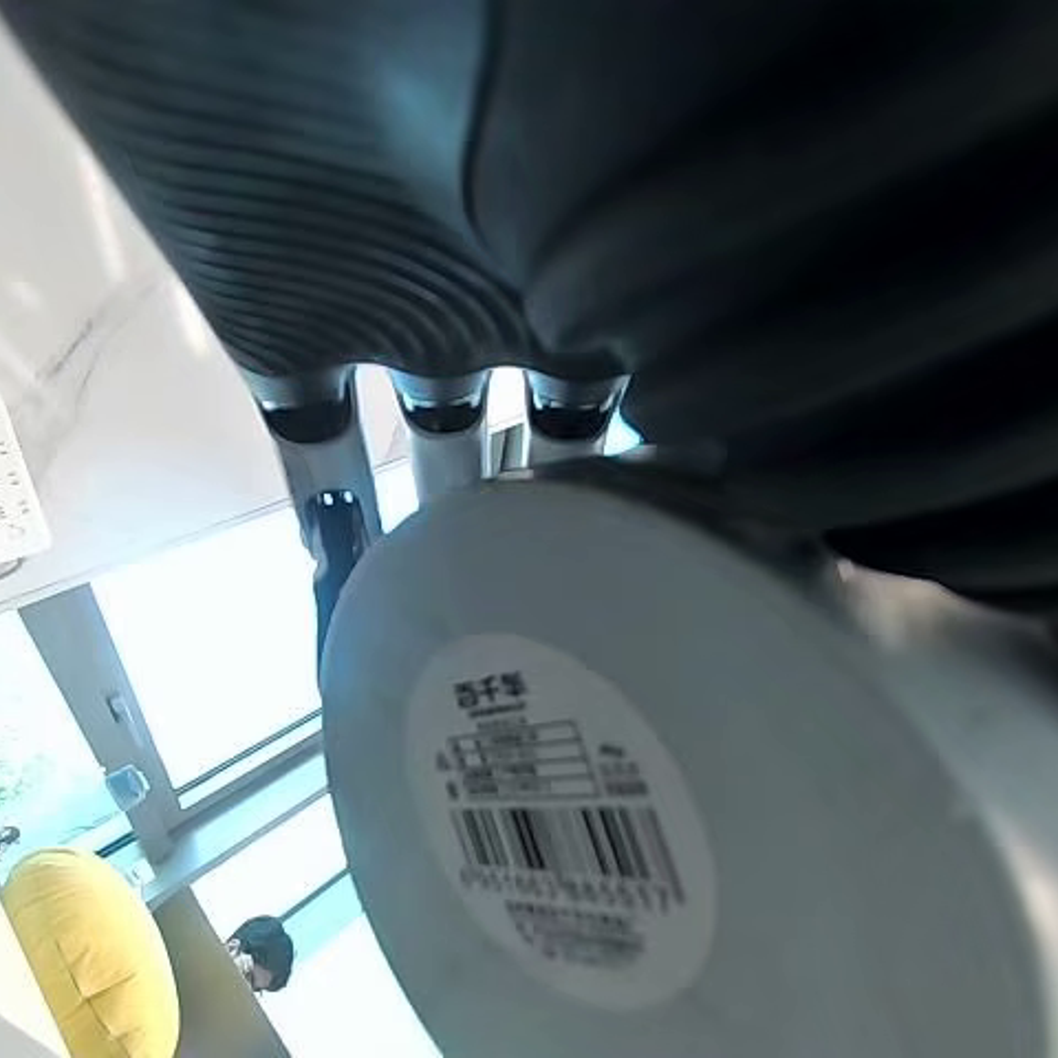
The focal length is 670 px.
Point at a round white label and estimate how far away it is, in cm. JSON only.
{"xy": [567, 836], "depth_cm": 8.6}
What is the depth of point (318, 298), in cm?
8.0
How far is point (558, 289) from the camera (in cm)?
6.5
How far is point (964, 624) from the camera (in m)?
0.063
